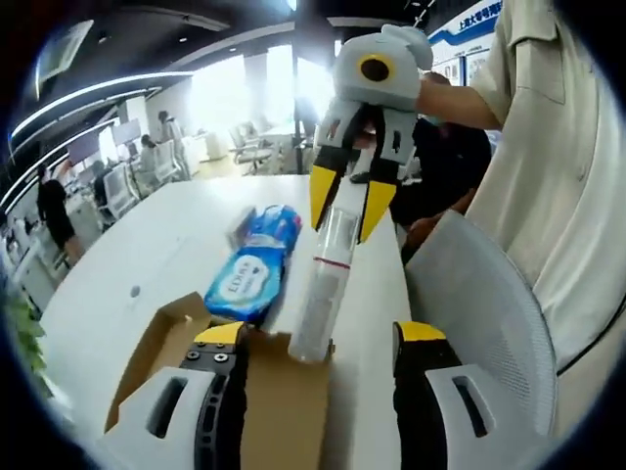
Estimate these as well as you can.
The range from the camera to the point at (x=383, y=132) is 15.8 cm.
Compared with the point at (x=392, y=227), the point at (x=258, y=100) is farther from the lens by 348.1 cm.
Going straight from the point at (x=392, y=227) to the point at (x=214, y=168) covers 404.1 cm.
